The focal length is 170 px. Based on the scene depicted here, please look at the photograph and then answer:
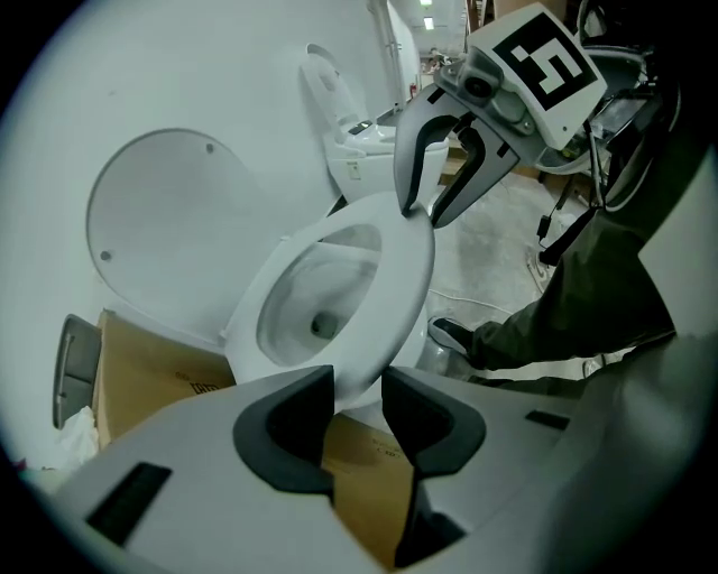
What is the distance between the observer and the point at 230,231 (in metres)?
0.324

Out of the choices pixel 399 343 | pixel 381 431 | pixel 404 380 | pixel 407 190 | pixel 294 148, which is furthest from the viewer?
pixel 294 148

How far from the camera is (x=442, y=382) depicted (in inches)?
2.59

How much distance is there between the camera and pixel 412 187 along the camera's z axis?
0.438ft

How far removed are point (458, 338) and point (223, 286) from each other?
766 millimetres

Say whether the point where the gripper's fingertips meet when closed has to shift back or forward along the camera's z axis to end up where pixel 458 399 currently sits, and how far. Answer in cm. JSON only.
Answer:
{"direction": "back", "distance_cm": 5.9}

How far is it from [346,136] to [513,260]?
1086mm

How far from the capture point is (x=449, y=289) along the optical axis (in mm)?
744

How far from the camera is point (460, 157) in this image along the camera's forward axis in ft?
3.691

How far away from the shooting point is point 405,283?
0.119 meters

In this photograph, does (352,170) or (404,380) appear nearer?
(404,380)

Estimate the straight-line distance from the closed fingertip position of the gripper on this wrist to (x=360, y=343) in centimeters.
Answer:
1.5

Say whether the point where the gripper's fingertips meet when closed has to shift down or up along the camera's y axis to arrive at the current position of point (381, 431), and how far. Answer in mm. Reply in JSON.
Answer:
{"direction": "down", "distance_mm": 489}

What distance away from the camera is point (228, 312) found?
349mm

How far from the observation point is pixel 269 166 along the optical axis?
0.588 metres

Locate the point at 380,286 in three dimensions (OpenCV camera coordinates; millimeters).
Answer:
(17, 0, 128)

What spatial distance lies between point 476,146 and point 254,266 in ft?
1.564

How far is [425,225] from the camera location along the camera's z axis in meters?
0.138

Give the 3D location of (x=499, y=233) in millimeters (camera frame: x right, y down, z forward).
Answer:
(845, -313, 815)

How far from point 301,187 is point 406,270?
901mm

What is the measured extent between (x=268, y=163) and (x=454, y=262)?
3.263 feet

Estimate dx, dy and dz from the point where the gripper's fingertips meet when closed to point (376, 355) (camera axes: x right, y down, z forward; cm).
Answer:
(0.4, -0.8, -0.6)

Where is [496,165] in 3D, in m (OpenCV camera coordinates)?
(0.115, -0.101, 0.099)

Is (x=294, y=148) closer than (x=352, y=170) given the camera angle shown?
Yes

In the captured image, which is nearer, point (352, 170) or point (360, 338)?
point (360, 338)

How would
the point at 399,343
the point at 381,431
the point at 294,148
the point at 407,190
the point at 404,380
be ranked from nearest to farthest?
the point at 404,380 → the point at 399,343 → the point at 407,190 → the point at 381,431 → the point at 294,148

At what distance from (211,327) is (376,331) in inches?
16.08
